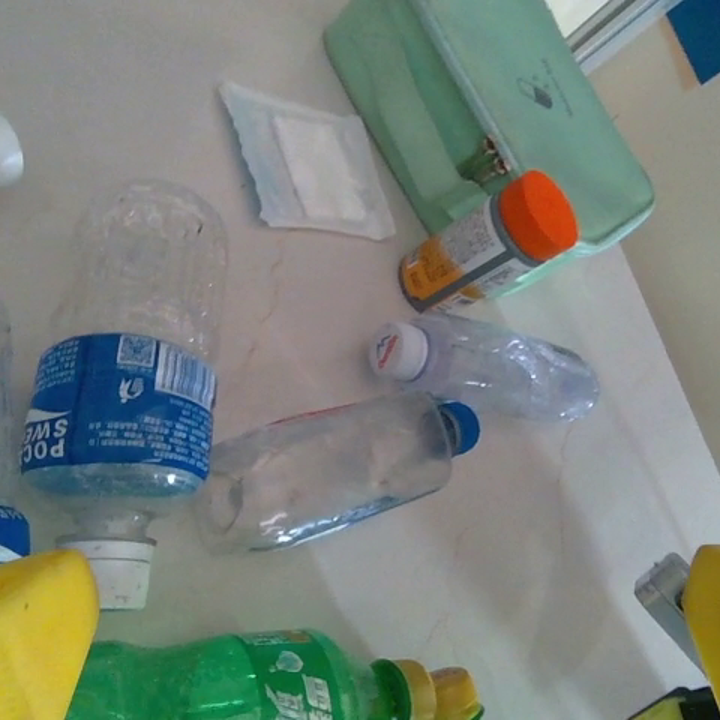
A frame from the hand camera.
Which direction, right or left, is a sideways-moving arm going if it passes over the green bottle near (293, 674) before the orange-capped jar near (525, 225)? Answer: right
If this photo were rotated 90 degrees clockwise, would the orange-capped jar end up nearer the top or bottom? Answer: bottom
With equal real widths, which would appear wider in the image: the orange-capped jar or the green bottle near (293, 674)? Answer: the green bottle
